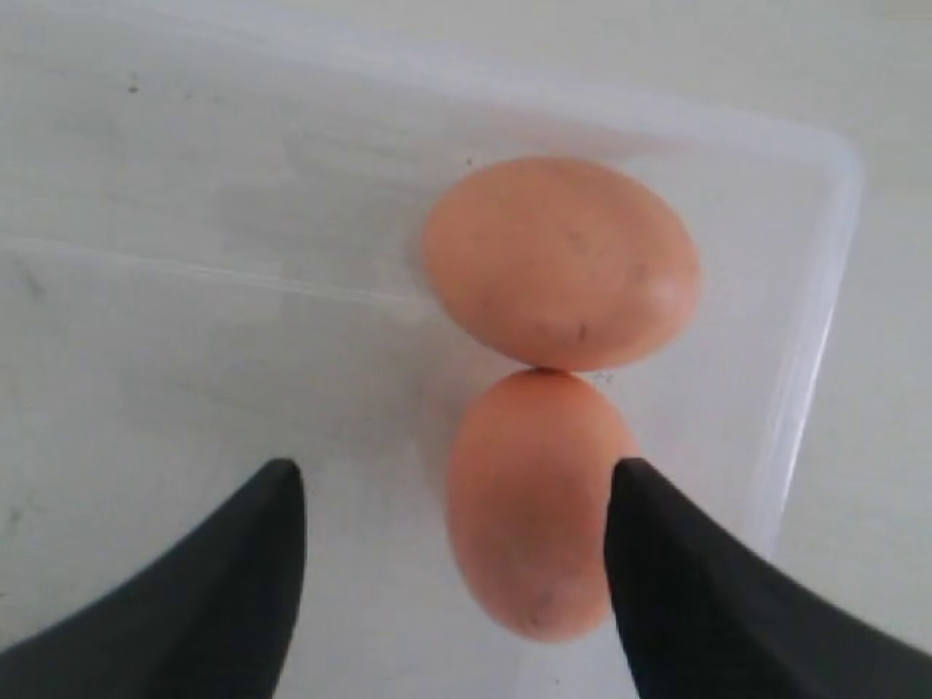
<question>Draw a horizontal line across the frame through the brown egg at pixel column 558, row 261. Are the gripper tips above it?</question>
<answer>No.</answer>
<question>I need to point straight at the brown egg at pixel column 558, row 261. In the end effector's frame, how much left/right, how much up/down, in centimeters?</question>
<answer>1.9 cm to the right and 3.5 cm up.</answer>
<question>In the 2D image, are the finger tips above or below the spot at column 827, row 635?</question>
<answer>Above.</answer>
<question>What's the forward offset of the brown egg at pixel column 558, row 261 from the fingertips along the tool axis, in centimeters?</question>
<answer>Around 2.9 cm.</answer>
